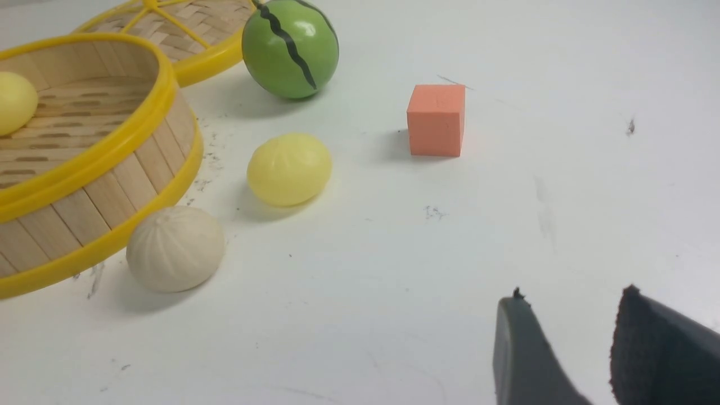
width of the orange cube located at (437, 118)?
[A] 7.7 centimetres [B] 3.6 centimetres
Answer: [B]
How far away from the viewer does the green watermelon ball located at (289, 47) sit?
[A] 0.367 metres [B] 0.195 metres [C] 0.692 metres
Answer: [A]
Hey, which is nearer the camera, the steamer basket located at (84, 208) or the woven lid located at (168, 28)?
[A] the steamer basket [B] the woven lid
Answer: [A]
